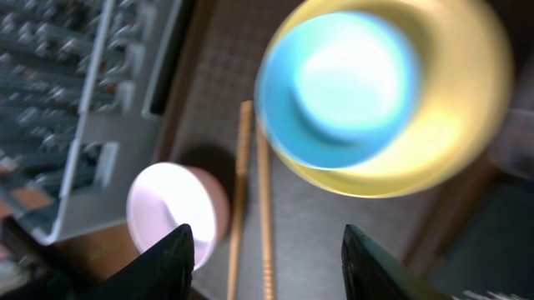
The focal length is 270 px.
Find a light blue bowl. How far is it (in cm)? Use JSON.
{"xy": [338, 80], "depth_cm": 25.1}
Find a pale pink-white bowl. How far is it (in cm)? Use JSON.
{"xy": [177, 196], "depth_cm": 33.3}
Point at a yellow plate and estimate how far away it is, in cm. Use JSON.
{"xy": [451, 27], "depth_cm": 20.8}
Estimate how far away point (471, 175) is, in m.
0.213
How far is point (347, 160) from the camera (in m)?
0.218
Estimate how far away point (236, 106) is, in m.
0.297
